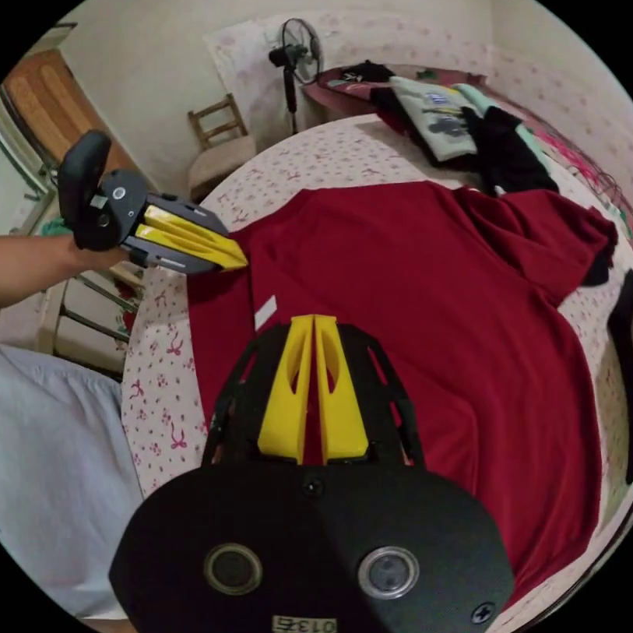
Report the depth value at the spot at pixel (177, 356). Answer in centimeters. 23.7
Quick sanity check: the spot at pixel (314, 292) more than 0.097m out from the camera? Yes
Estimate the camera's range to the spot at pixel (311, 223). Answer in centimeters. 27.5
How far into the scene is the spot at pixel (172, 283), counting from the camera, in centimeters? 28.8
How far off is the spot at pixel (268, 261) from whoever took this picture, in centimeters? 25.8
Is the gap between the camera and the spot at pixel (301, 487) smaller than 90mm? Yes
